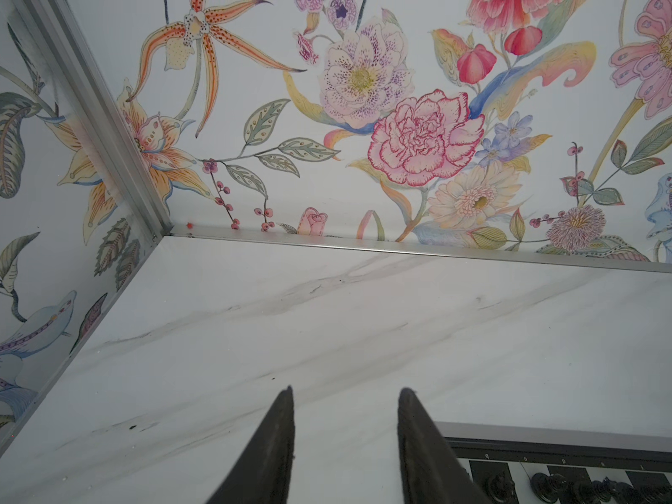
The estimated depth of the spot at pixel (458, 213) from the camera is 469 millimeters.
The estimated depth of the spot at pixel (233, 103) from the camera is 388 millimeters.
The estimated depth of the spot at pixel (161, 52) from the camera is 354 millimeters.
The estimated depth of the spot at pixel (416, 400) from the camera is 86 millimeters.
